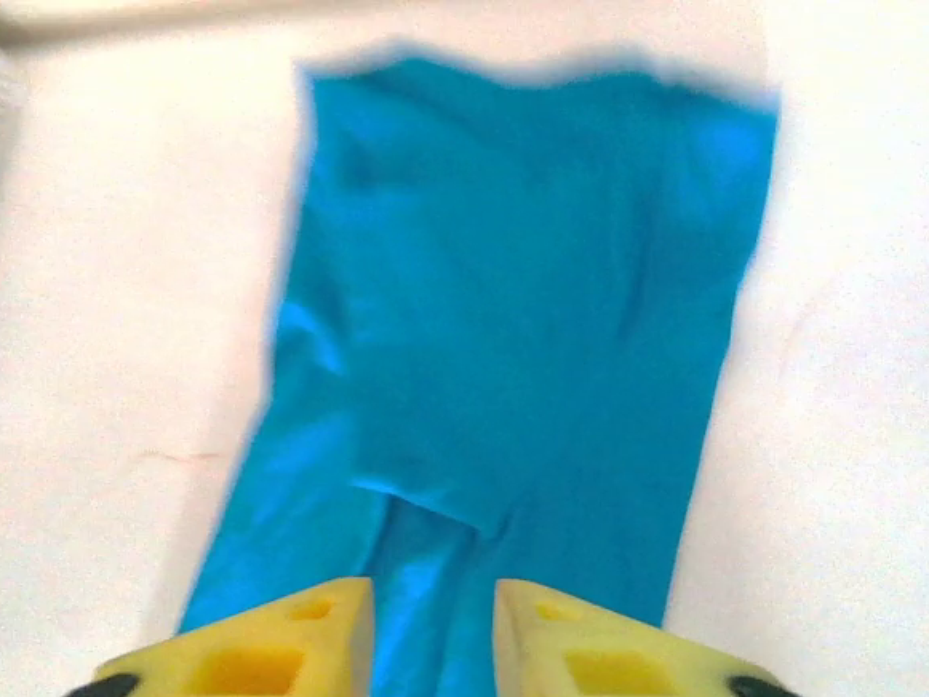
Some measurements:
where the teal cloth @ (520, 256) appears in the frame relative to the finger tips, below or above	Above
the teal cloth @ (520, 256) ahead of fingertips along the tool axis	24.2 centimeters
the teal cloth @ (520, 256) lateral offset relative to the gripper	Right 4.3 centimeters
